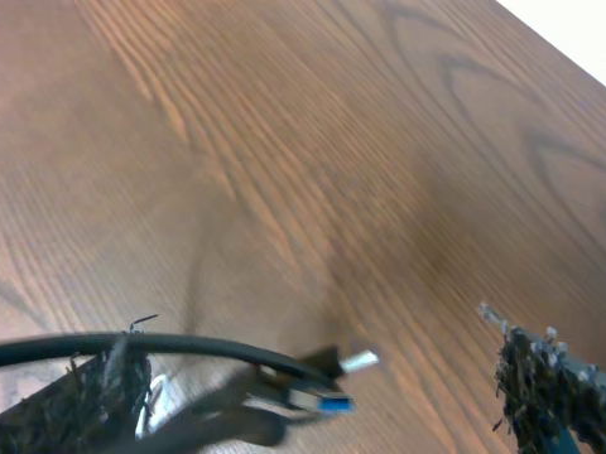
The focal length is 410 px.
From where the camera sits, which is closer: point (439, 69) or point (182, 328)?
point (182, 328)

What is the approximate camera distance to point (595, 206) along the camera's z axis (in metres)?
0.356

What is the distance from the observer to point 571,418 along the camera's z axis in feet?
0.214

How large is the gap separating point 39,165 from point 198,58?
0.181 meters

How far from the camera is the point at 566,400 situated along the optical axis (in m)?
0.068

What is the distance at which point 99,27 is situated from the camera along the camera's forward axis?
0.426m

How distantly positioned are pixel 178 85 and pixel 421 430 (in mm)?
373

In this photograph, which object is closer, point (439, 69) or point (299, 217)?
point (299, 217)

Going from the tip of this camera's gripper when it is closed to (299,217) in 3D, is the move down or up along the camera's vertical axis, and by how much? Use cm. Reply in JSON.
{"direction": "up", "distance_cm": 4.3}

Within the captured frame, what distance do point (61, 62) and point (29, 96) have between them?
0.046m

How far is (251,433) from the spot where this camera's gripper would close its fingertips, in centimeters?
24.7

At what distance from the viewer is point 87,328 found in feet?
1.097

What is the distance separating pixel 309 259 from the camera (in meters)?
0.347

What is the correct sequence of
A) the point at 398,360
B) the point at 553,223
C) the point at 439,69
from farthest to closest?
the point at 439,69 > the point at 553,223 > the point at 398,360

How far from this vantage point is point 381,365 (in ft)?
1.049

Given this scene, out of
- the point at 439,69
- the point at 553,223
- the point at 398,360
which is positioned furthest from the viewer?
the point at 439,69

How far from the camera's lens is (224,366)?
323 millimetres

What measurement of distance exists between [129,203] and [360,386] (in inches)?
9.84

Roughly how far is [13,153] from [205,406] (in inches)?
11.49

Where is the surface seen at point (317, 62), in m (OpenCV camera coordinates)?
(0.015, -0.165, 0.408)

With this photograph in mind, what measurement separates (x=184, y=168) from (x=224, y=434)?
8.85 inches

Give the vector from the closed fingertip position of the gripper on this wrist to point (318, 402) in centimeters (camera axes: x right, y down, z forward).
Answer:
(1.0, 10.0, 21.7)

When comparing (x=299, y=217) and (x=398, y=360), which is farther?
(x=299, y=217)

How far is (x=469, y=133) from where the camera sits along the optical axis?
38.1cm

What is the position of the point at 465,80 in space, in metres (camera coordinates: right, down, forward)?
(0.161, -0.146, 0.399)

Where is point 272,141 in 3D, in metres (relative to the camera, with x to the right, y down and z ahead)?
(-0.028, -0.079, 0.381)

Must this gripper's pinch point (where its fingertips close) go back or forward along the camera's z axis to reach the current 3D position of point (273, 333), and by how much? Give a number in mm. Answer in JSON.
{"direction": "forward", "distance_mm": 234}
